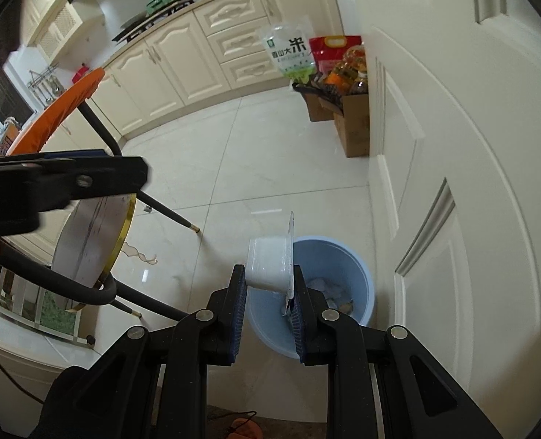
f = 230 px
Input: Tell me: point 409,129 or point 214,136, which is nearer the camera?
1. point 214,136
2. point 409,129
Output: 2
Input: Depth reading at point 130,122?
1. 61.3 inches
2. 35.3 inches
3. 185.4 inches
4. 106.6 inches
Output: 1
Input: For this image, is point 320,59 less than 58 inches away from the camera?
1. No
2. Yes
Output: 2
